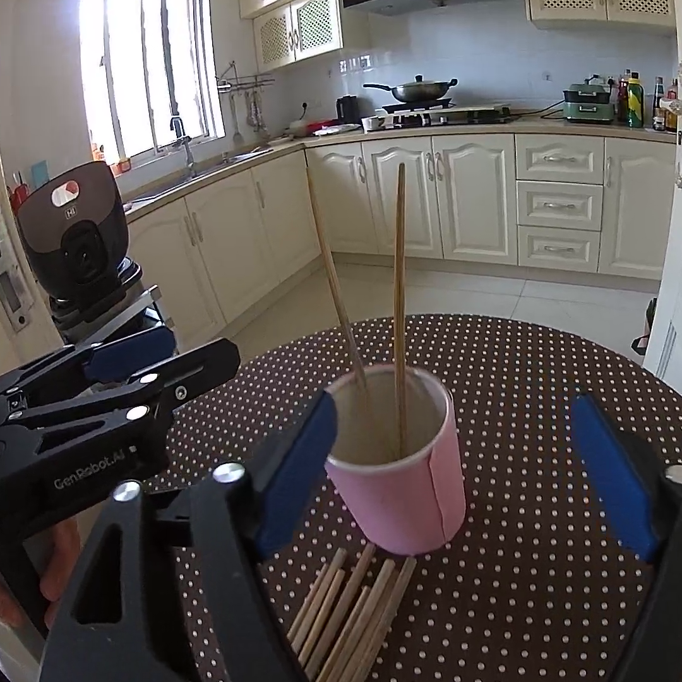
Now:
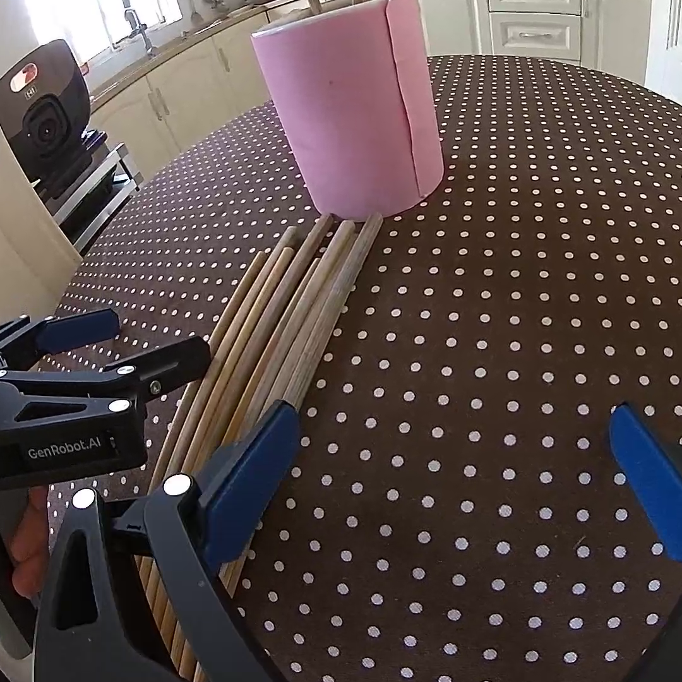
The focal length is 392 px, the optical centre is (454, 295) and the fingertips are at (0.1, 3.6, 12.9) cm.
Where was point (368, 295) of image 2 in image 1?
[405, 623]
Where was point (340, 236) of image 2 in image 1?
[385, 574]
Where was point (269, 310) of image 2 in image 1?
[332, 622]
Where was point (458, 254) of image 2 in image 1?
[472, 599]
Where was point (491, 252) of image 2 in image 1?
[495, 601]
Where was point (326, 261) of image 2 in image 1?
[375, 594]
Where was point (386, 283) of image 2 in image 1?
[419, 615]
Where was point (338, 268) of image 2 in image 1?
[385, 602]
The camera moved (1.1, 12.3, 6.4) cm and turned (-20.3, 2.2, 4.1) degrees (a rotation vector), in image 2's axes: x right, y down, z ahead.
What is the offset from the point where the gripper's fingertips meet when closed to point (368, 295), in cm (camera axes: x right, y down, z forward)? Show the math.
In image 1: (405, 623)
Lens distortion: too large to triangulate
Depth by eye ≈ 15.9 cm
Right of the camera = (x - centre x) * depth / focal length = (368 - 454) * 15.9 / 392 = -3.5 cm
Down from the camera = (y - centre y) * depth / focal length = (295 - 295) * 15.9 / 392 = 0.0 cm
From the fingertips = (right, down, depth) - fingertips = (-3.5, 0.0, 15.9) - (0.1, 3.6, 12.9) = (-3.6, -3.6, 3.0) cm
Between the fingers? no
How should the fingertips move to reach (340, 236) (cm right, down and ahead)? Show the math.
In image 1: (385, 574)
Lens distortion: too large to triangulate
Depth by eye ≈ 17.4 cm
Right of the camera ≈ -5.2 cm
Down from the camera ≈ -2.7 cm
From the fingertips = (right, down, depth) - fingertips = (-5.2, -2.7, 17.4) - (0.1, 3.6, 12.9) = (-5.3, -6.3, 4.5) cm
Between the fingers? no
